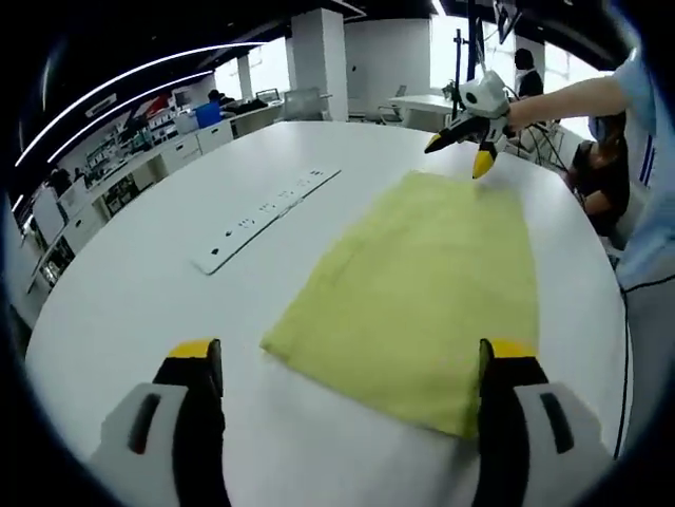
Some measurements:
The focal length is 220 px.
sensor-to-long white strip located at <265, 216> distance: 0.297 meters.
distance camera to the yellow garment located at <422, 285>: 0.191 meters.
pixel <464, 297> depth from viewpoint: 0.177 meters.
real distance the long white strip located at <265, 216> to the yellow garment located at <422, 285>: 0.226 meters.
pixel <177, 263> range from camera: 0.236 meters.
